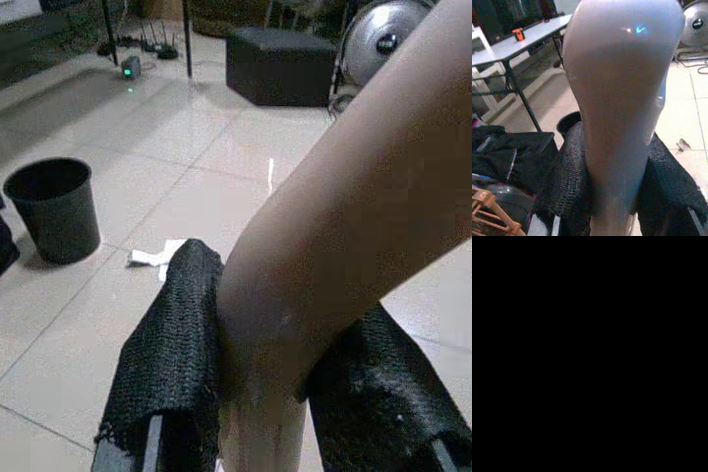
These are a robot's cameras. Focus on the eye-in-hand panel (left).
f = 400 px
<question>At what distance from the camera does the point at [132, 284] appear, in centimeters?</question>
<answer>107.9 centimeters.</answer>
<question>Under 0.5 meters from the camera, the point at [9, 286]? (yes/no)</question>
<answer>No.</answer>
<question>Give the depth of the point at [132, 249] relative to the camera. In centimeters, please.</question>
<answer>118.3 centimeters.</answer>
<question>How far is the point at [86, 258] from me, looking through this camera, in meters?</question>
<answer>1.151 meters.</answer>
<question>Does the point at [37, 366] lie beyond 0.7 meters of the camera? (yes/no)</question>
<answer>Yes.</answer>
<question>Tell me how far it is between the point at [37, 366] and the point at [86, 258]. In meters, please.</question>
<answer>0.350 meters.</answer>
